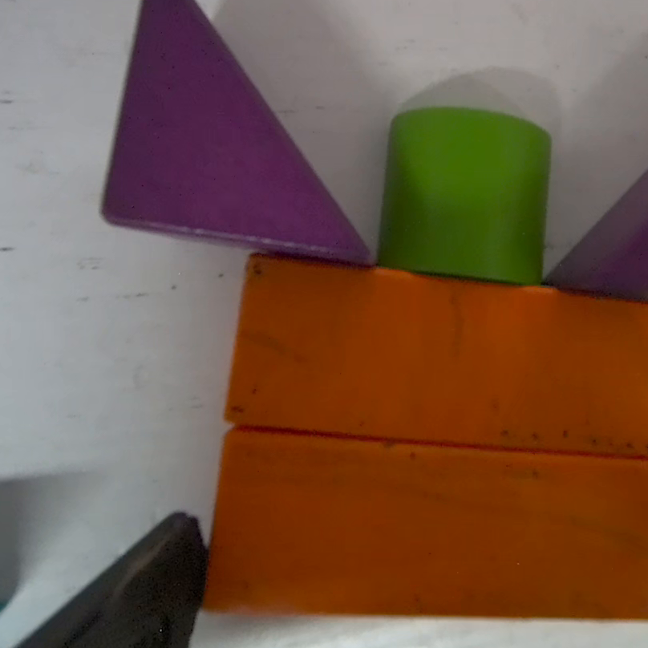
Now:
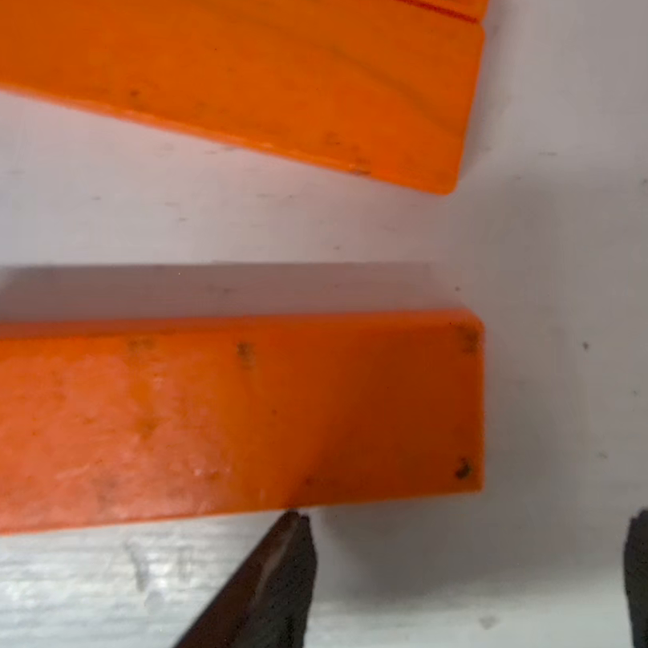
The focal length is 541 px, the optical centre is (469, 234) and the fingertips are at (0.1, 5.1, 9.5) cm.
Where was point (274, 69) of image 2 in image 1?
[526, 549]
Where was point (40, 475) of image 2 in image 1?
out of view
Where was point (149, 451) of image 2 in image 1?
out of view
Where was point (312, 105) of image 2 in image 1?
[559, 573]
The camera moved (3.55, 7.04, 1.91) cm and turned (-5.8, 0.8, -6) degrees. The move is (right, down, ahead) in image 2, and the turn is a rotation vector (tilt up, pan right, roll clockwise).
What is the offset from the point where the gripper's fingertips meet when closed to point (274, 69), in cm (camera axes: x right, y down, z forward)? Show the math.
Same point in image 1: (526, 549)
Lens distortion: small, but non-square pixels can throw off triangulation
Estimated depth ≈ 8.8 cm
Right of the camera ≈ -3.2 cm
Down from the camera ≈ -2.5 cm
From the fingertips = (right, down, depth) - fingertips = (-3.2, -2.5, 8.8) - (0.1, 5.1, 9.5) = (-3.3, -7.6, -0.7) cm
Between the fingers? no
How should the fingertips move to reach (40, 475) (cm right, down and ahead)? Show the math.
Same point in image 1: out of view, so can't triangulate
Estimated depth ≈ 8.3 cm
Right of the camera ≈ -6.6 cm
Down from the camera ≈ 3.5 cm
From the fingertips = (right, down, depth) - fingertips = (-6.6, 3.5, 8.3) - (0.1, 5.1, 9.5) = (-6.7, -1.6, -1.2) cm
Between the fingers? no
